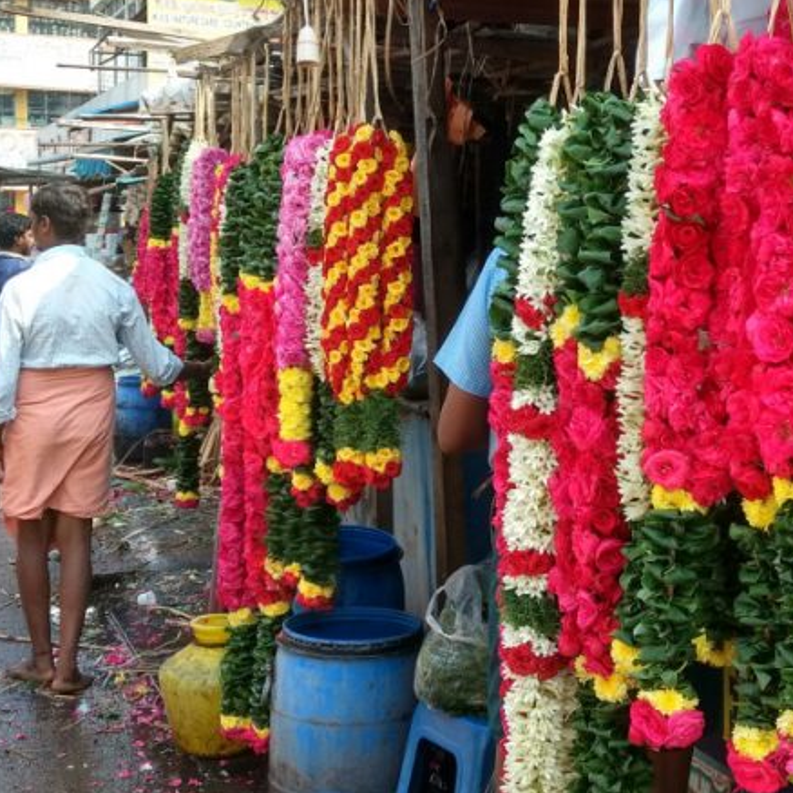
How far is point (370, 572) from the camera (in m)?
4.938
